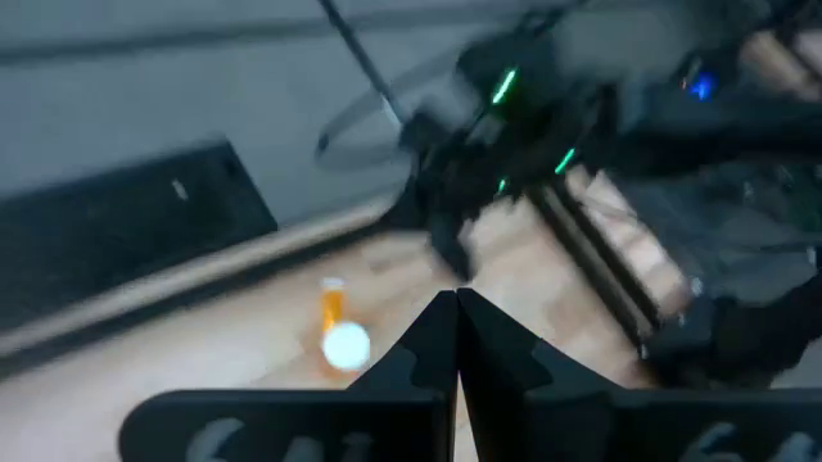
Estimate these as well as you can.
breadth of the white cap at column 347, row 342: 5.1 cm.
